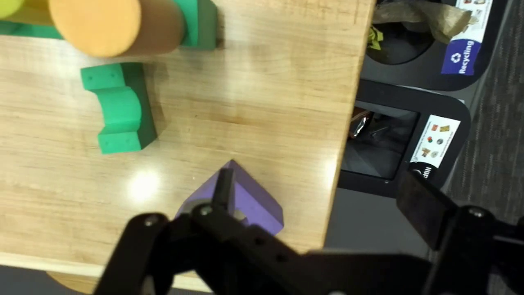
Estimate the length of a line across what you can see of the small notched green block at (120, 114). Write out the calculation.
Physical size ~ 7.5 cm
Edge pixels: (110, 64), (128, 151)
Size in pixels = sqrt((128 - 110)**2 + (151 - 64)**2) = 89 px
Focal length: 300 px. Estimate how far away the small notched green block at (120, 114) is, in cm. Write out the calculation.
Distance from the camera = focal length * physical size / size in pixels = 300 * 7.5 / 89 = 25.3 cm
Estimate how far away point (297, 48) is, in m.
0.273
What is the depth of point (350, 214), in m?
1.415
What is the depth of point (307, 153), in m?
0.301
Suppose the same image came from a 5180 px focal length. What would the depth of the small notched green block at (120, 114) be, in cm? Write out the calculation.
Distance from the camera = focal length * physical size / size in pixels = 5180 * 7.5 / 89 = 436.5 cm
